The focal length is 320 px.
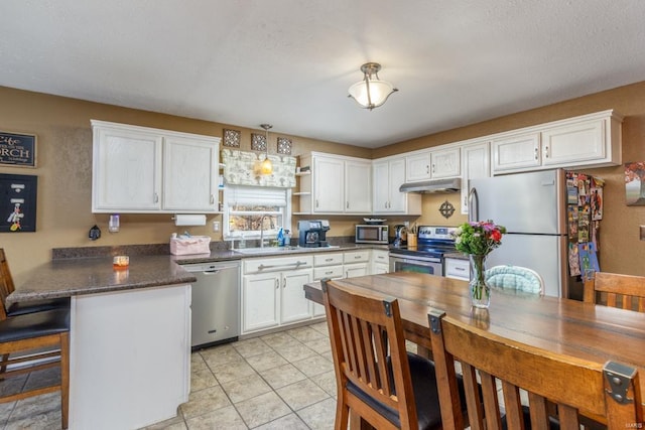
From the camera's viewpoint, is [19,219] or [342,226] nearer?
[19,219]

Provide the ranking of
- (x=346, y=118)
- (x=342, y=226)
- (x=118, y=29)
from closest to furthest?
(x=118, y=29) < (x=346, y=118) < (x=342, y=226)

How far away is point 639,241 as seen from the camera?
2697 mm

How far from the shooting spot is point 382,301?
42.3 inches

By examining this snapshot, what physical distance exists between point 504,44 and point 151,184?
10.4ft

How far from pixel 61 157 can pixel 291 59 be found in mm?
2372

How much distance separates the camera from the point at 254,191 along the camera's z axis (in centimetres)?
419

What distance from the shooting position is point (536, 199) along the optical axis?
2.65 m

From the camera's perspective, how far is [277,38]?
2.08 metres

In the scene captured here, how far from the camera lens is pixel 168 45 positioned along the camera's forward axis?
2168 millimetres

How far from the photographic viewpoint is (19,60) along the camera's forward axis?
2.35 m

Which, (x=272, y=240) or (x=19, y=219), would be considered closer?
(x=19, y=219)

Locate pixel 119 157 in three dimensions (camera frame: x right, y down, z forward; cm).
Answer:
(-189, -53, 301)

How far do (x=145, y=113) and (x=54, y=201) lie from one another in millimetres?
1206

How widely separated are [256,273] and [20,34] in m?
2.54

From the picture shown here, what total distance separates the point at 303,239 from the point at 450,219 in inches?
74.8

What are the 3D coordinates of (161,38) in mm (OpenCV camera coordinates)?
(-1035, -1136, 2084)

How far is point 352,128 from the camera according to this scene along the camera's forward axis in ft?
13.4

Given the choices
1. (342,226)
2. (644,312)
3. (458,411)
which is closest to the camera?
(458,411)

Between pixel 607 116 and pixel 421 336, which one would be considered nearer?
pixel 421 336

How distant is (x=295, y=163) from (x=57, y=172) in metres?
2.53

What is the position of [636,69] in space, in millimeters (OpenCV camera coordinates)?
(2401, -1110, 2475)

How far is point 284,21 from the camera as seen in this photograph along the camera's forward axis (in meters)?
1.91
